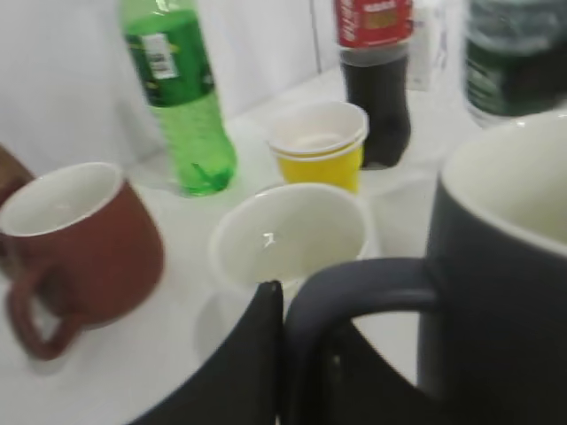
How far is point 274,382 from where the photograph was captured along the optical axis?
76 mm

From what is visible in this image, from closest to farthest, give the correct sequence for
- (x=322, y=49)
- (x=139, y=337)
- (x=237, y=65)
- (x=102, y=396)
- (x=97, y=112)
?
(x=102, y=396) < (x=139, y=337) < (x=97, y=112) < (x=237, y=65) < (x=322, y=49)

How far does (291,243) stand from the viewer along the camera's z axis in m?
0.258

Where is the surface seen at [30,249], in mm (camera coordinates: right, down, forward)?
(-148, 30, 258)

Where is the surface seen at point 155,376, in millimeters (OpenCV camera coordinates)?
(-76, 107, 262)

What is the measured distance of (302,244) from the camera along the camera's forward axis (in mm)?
258

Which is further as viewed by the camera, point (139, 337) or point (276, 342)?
point (139, 337)

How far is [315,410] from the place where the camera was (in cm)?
9.1

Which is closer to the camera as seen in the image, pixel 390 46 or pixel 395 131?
pixel 390 46

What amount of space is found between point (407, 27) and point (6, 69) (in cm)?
33.1

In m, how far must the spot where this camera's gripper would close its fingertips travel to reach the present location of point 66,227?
0.187

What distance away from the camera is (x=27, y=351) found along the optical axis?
249mm

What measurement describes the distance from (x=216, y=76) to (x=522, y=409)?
1.571 feet

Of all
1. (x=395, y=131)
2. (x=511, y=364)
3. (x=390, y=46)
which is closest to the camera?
(x=511, y=364)

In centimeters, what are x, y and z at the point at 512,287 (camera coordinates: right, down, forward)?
(3.6, 1.4, 6.9)

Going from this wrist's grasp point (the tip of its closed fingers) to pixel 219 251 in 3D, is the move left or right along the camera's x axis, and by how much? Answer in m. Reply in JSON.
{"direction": "left", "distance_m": 0.034}

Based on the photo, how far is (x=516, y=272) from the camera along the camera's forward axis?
0.068m

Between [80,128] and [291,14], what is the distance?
0.938ft

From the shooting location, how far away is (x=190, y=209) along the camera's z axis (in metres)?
0.395

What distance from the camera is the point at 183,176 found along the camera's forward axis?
0.403m

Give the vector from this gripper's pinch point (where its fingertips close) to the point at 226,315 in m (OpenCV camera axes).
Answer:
(-0.040, 0.047, 0.168)

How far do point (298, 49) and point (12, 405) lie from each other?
18.79 inches

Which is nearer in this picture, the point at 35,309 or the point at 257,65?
the point at 35,309

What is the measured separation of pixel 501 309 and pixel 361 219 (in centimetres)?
15.0

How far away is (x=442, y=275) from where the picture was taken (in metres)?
0.083

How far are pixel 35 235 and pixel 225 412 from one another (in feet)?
0.768

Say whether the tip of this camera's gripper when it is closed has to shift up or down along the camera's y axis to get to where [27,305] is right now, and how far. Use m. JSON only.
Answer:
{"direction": "down", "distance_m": 0.028}
